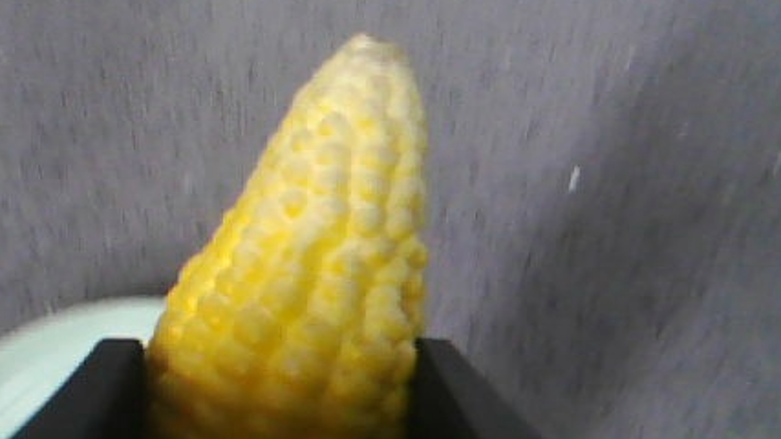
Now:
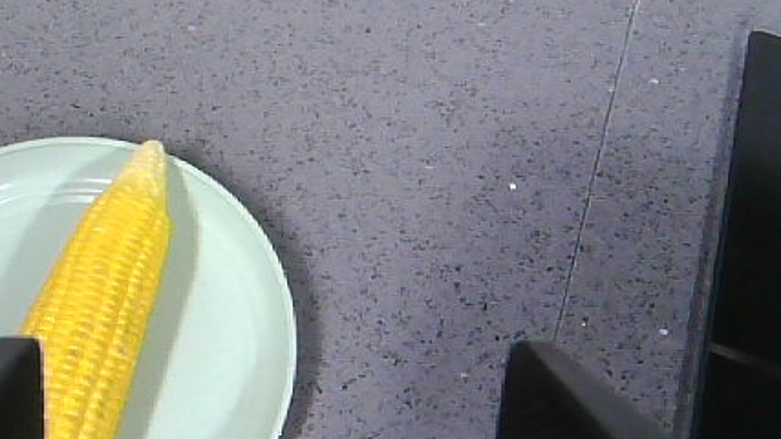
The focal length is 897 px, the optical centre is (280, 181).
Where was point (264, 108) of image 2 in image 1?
hidden
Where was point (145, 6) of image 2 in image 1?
hidden
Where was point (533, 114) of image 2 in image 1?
[771, 338]
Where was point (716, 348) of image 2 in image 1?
out of view
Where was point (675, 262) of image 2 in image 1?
out of view
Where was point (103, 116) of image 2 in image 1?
hidden
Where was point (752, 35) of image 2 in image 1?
out of view
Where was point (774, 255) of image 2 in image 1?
out of view
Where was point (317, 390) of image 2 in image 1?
out of view
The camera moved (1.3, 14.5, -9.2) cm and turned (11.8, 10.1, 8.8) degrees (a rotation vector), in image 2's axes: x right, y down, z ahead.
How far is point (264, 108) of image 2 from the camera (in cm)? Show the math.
In image 1: hidden, so can't triangulate
Depth by eye ≈ 45.6 cm
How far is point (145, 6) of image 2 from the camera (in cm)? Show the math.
In image 1: hidden, so can't triangulate
Depth by eye ≈ 48.8 cm
